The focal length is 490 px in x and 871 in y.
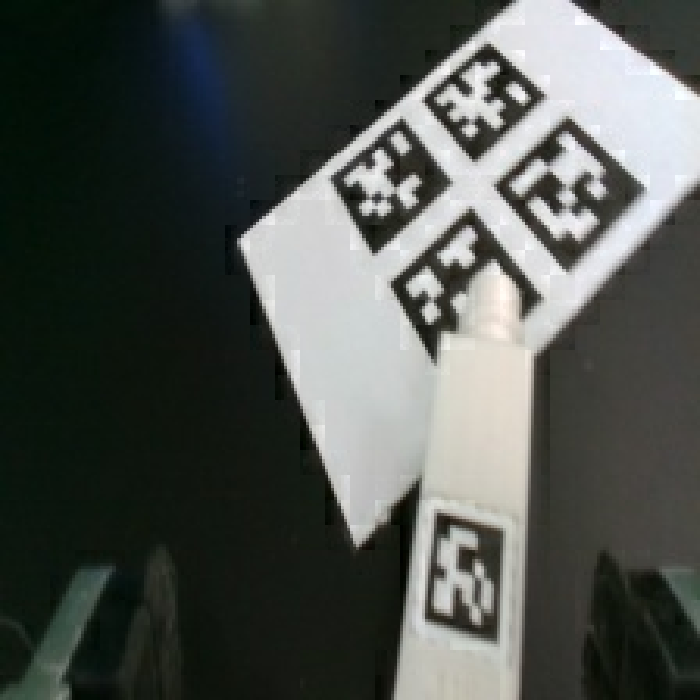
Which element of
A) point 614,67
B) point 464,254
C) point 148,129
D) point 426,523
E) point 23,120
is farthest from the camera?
point 23,120

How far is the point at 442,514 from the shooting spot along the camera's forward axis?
0.475 feet

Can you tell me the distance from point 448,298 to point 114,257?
191 millimetres

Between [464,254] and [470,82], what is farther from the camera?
[470,82]

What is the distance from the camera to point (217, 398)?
0.733 ft

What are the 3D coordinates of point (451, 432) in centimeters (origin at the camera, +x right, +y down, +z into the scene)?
(3.0, 1.6, 15.5)

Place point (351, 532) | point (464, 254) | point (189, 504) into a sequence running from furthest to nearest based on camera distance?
1. point (464, 254)
2. point (189, 504)
3. point (351, 532)

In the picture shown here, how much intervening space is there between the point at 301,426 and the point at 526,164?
0.135 metres

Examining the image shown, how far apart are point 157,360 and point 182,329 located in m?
0.015

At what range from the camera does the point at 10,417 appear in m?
0.246

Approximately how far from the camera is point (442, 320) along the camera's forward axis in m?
0.216

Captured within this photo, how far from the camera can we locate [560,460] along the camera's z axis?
0.586 ft

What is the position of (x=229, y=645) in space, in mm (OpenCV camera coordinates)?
(-44, 60, 175)

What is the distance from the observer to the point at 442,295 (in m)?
0.222

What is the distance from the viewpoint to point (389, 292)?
229 millimetres

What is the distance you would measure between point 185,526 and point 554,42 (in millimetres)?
245

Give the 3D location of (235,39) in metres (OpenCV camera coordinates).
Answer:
(-0.088, -0.127, 0.365)

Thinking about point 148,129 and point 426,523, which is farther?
point 148,129

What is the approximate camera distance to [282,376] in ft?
0.726

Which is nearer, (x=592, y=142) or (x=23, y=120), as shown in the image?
(x=592, y=142)

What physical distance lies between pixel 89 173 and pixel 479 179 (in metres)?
0.251

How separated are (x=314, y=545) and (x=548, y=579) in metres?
0.082

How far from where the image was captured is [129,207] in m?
0.301
